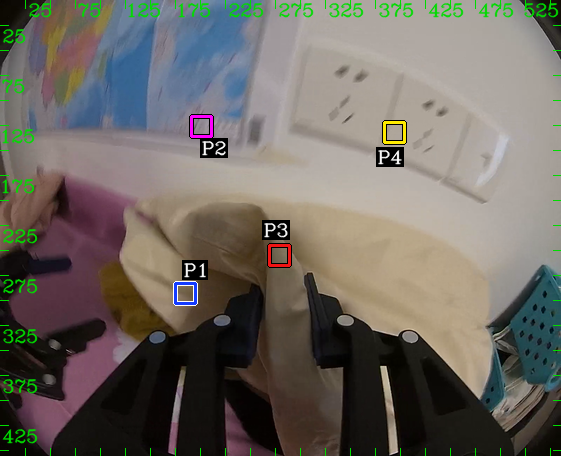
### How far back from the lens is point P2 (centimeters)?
22.5 cm.

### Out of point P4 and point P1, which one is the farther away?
Point P4.

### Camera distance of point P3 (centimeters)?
11.4 cm.

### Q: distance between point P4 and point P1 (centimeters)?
23.4 cm.

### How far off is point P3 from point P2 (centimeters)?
19.8 cm.

